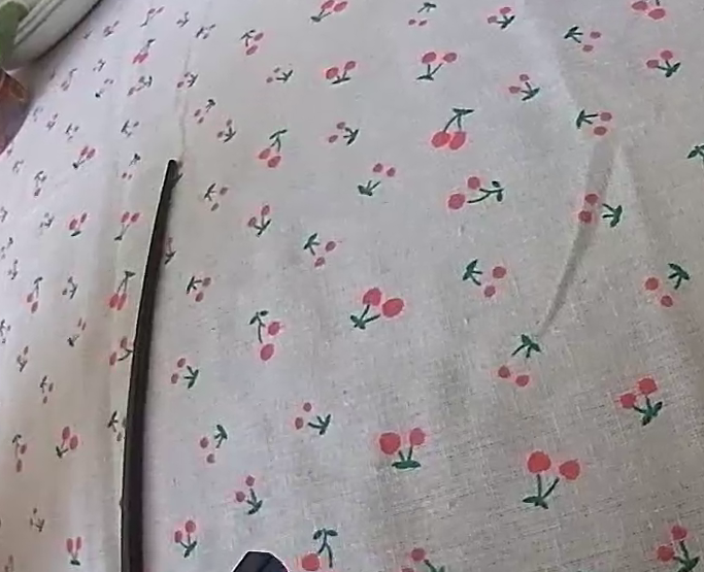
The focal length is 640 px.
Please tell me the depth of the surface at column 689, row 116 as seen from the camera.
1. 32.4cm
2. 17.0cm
2. 17.0cm
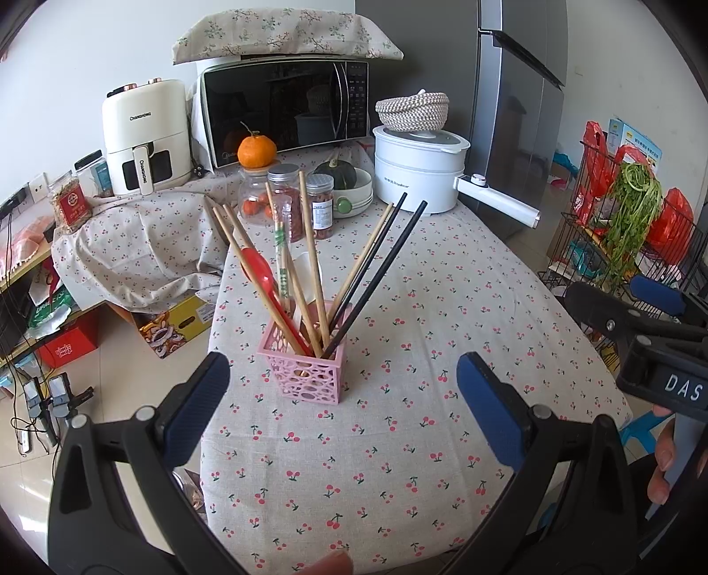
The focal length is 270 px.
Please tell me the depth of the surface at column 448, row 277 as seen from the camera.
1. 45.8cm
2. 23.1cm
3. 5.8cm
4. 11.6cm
1. 45.8cm
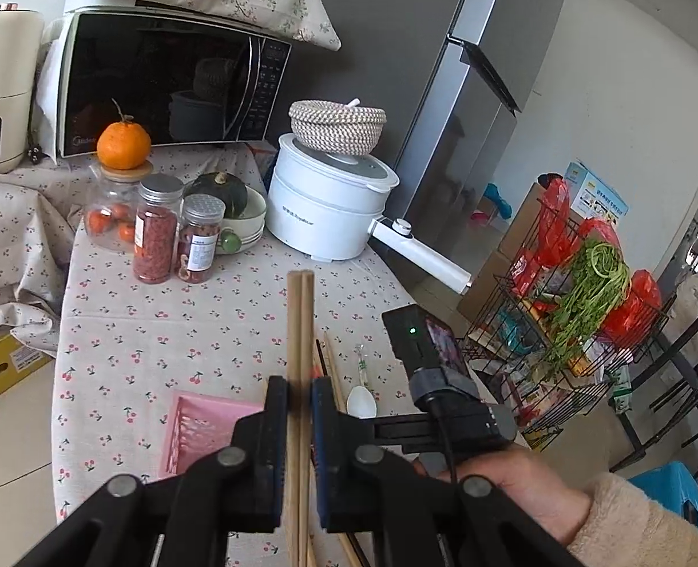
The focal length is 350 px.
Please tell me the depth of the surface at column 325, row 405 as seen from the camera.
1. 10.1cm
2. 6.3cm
1. 10.1cm
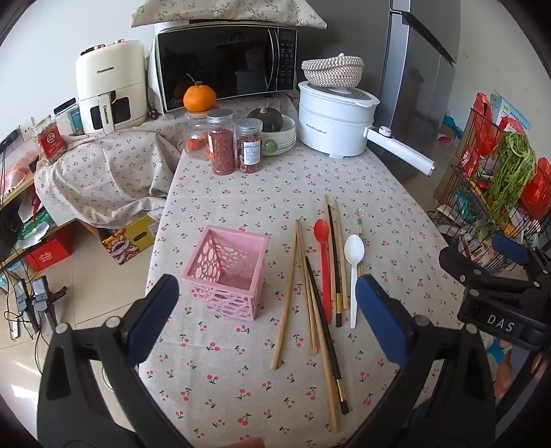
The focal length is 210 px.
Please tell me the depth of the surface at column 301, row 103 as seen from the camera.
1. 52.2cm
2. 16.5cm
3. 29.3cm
1. 52.2cm
